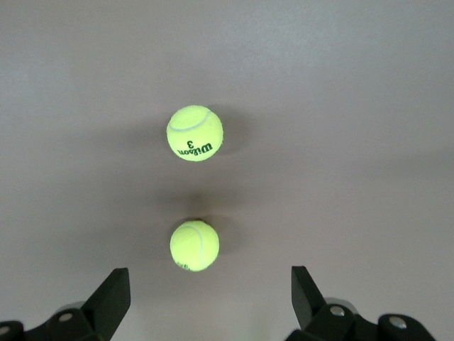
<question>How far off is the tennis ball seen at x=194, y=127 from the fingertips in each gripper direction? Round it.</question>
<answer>1 inch left, 4 inches up, 6 inches forward</answer>
